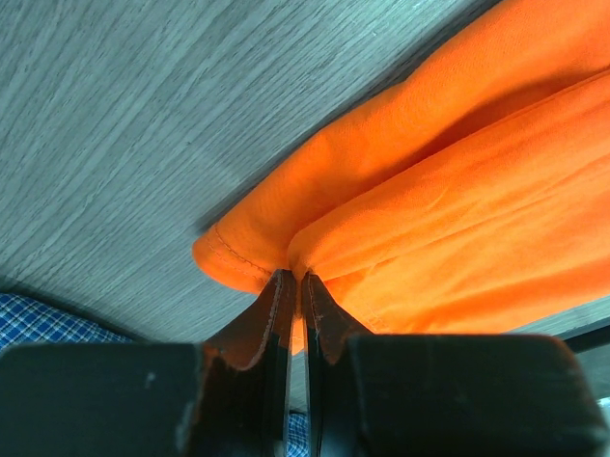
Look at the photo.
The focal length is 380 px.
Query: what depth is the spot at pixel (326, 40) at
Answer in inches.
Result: approx. 4.5 in
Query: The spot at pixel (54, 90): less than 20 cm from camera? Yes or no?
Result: yes
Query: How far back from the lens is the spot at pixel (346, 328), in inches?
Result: approx. 3.4 in
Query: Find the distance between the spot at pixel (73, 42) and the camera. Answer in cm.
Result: approx. 11.2 cm
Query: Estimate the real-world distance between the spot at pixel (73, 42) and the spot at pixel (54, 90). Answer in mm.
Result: approx. 19 mm
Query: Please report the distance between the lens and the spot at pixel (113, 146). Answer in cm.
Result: approx. 13.7 cm
